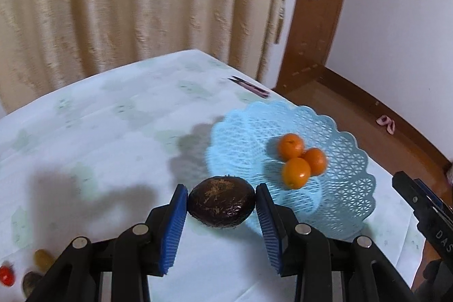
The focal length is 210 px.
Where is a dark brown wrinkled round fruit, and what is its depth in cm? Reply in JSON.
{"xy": [220, 206], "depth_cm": 11.1}
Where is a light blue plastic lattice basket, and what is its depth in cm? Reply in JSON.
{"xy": [343, 193], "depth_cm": 23.4}
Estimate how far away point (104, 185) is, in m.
0.232
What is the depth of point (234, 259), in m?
0.187
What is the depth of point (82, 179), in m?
0.231
